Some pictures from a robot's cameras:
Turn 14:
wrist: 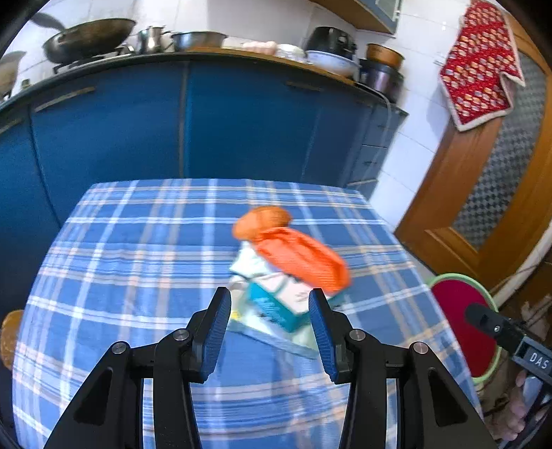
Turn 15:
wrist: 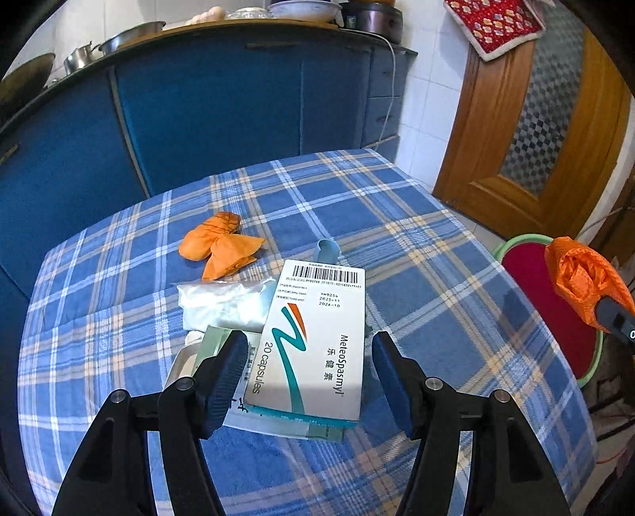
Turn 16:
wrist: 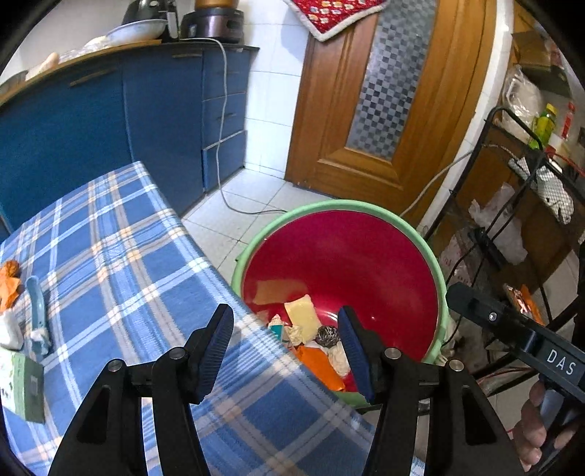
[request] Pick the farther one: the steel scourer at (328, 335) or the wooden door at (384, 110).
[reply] the wooden door
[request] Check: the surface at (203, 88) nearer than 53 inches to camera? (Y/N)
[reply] Y
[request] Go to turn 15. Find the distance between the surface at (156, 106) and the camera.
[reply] 12.4 inches
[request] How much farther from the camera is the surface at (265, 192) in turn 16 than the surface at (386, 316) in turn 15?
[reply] 42.1 inches
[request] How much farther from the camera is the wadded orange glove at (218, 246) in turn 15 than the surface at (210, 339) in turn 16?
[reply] 3.9 inches
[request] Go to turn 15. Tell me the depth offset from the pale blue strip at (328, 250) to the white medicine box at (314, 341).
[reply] -2.6 inches
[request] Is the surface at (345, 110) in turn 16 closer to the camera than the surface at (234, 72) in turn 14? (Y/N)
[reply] N
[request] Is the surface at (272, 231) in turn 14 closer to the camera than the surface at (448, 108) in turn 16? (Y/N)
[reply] Y
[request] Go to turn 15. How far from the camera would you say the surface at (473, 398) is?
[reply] 2.6 inches
